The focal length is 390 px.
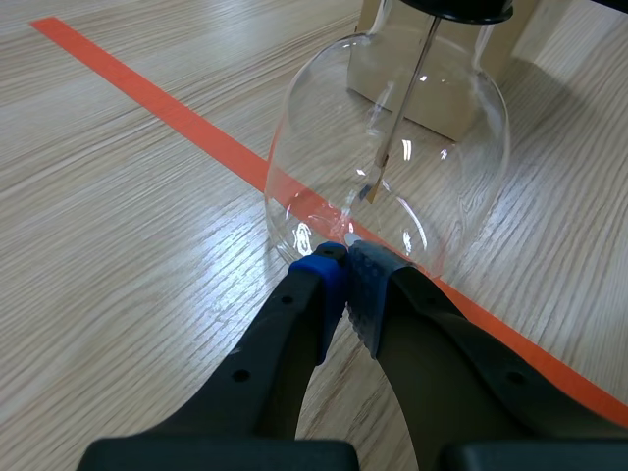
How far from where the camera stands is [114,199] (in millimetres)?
192

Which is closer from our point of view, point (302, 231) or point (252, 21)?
point (302, 231)

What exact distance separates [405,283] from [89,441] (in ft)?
0.40

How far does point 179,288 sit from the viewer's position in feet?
0.55

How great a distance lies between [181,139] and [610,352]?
0.25 meters

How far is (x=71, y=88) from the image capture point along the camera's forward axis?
24.0 cm

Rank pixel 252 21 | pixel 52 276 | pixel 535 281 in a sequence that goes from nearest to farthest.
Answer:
1. pixel 52 276
2. pixel 535 281
3. pixel 252 21

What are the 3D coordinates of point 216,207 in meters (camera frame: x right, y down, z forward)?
(-0.052, -0.019, 0.198)

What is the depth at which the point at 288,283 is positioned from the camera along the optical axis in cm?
10.1

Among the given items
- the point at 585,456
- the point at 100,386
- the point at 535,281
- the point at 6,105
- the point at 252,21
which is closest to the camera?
the point at 585,456

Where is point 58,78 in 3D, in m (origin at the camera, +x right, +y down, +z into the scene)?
(-0.165, -0.105, 0.243)

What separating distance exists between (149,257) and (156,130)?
91mm

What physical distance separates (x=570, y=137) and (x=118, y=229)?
1.025 ft

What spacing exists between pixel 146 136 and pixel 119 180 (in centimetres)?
3.6

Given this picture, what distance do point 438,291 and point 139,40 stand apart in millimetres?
296

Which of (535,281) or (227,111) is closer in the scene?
(535,281)

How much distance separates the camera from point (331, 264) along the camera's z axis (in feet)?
0.37

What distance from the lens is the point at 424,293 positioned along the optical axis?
3.71 inches

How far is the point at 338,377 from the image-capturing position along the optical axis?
15.5 cm

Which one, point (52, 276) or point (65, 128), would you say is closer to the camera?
point (52, 276)

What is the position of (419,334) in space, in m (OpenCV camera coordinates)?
(0.023, 0.021, 0.088)

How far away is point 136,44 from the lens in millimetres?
279

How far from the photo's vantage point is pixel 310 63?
0.951 ft
